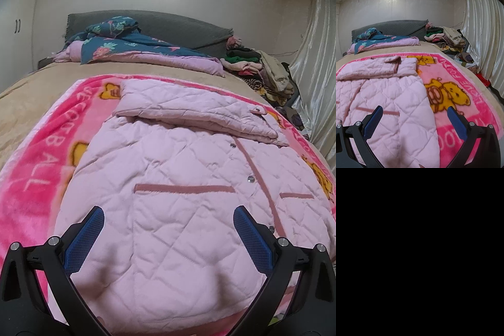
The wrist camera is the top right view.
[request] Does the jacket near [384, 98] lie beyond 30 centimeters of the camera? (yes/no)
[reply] No.
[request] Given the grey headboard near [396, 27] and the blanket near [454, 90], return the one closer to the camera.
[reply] The blanket.
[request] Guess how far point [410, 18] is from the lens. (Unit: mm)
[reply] Approximately 1630 millimeters.
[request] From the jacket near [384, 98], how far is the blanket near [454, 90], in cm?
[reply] Approximately 26.6 centimeters.
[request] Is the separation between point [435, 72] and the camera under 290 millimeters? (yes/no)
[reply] No.
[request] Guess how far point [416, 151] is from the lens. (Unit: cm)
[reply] Approximately 12.0 centimeters.
